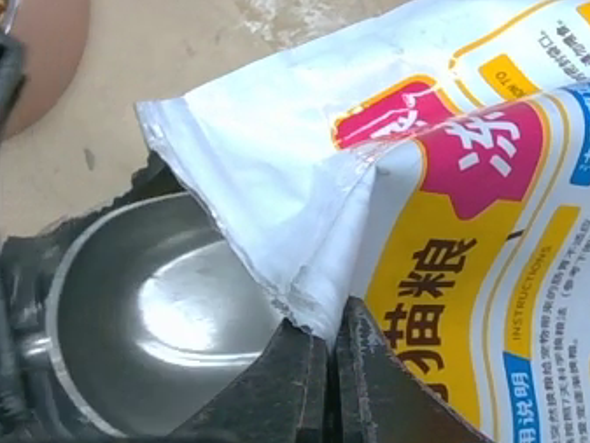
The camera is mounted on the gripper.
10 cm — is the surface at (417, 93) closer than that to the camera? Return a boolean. False
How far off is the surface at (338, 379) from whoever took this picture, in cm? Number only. 10.4
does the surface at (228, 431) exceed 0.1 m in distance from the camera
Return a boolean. False
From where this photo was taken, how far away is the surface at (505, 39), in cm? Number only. 19.1
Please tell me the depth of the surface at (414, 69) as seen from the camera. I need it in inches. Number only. 7.3
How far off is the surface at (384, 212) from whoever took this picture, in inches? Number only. 5.9
